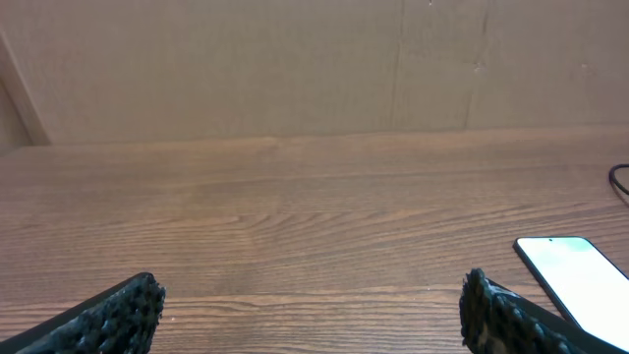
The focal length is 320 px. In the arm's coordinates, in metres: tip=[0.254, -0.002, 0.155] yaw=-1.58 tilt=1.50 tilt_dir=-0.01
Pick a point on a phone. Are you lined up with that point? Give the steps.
Phone: pixel (584, 283)
Where the gripper would land if lowered vertically: below the picture
Gap right in the picture ≈ 0.242 m
Gap up in the picture ≈ 0.134 m
Picture right, in the arm's axes = (cos(yaw), sin(yaw)) = (cos(-1.58), sin(-1.58)) = (-0.009, -1.000)
Picture up, in the arm's axes = (-sin(yaw), cos(yaw)) = (1.000, -0.009)
Move = gap right × picture right + gap up × picture up = 0.242 × (-0.009, -1.000) + 0.134 × (1.000, -0.009) = (0.132, -0.243) m
Goal = tip + move = (0.254, -0.002) + (0.132, -0.243) = (0.386, -0.245) m
Distance to move = √(0.132² + (-0.243)²) = 0.277 m
Lined up (within 0.02 m)? 0.277 ≥ 0.02, so no
